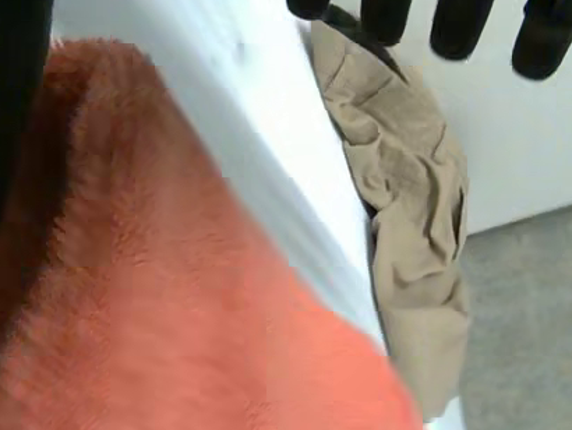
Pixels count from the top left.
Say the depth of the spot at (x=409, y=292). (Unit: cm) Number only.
54.3
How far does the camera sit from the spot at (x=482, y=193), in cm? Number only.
84.4
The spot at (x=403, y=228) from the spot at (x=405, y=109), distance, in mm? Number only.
142
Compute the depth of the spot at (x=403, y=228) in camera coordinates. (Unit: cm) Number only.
55.6
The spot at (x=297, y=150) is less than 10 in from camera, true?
No.
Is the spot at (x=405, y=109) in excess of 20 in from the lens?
Yes.
